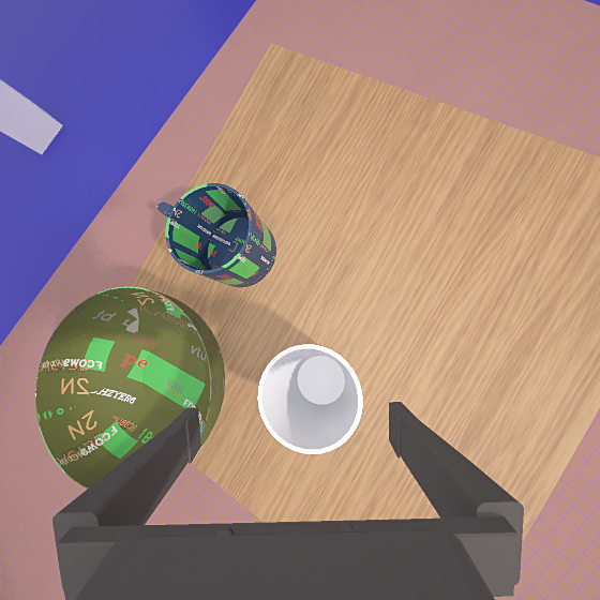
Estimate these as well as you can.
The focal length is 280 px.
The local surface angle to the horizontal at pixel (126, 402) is 36 deg.
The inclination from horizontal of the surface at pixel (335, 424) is 81 deg.
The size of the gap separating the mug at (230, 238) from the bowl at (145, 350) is 2.8 centimeters.
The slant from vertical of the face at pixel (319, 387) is 90 deg.
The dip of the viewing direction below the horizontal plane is 77 deg.
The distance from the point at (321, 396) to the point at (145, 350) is 19.5 centimeters.
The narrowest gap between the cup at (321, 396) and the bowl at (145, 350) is 3.9 centimeters.
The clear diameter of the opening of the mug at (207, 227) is 7.1 centimeters.
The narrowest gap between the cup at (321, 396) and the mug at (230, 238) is 8.0 centimeters.
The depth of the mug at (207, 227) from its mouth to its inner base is 6.4 centimeters.
